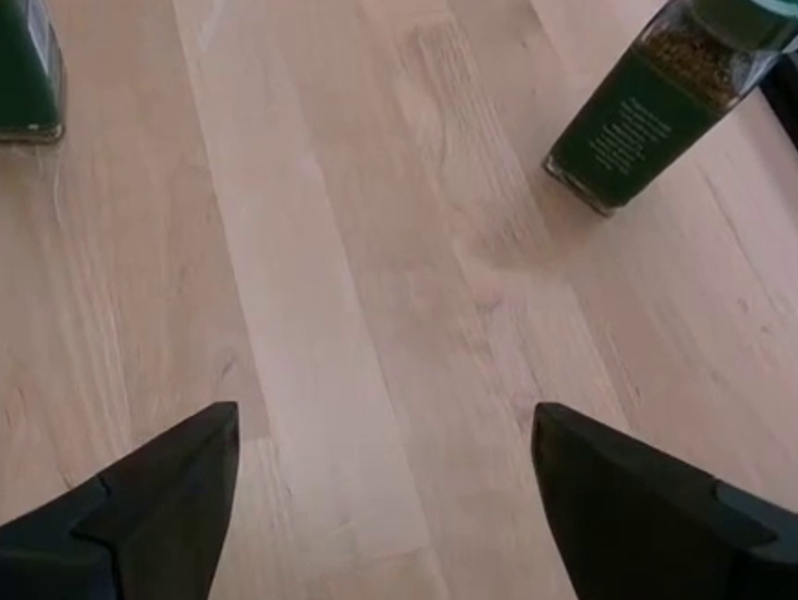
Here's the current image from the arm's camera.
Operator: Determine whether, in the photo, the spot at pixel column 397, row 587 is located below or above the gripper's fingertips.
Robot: below
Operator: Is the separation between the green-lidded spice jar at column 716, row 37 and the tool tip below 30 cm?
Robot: yes
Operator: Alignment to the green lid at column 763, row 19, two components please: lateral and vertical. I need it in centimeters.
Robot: 12.2 to the right / 7.9 up
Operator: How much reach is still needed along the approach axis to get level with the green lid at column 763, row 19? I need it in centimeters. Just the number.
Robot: 10.5
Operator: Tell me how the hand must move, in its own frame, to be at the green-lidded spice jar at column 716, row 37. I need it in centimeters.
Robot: 11.6 to the right / 7.5 up / 11.8 forward
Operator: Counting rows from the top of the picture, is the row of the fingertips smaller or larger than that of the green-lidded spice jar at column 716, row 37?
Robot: larger
